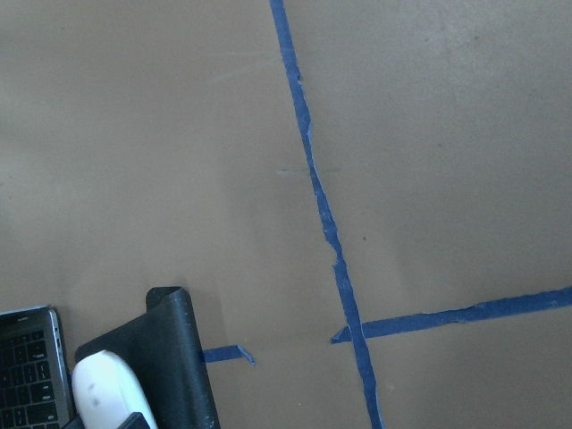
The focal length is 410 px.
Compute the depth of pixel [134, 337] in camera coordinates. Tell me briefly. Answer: Somewhere near 33.8cm.
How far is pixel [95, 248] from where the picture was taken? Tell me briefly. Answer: Somewhere near 37.1cm.
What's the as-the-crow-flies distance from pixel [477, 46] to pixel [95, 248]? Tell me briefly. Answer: roughly 33.9cm
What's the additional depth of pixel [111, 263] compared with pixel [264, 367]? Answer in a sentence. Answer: Pixel [111, 263] sits 6.5cm further back.
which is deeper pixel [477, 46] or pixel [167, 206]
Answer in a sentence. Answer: Pixel [167, 206] is further away.
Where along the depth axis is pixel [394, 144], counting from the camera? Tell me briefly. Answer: Depth: 26.6cm.
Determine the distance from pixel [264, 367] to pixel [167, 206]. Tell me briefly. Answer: About 14.8cm.
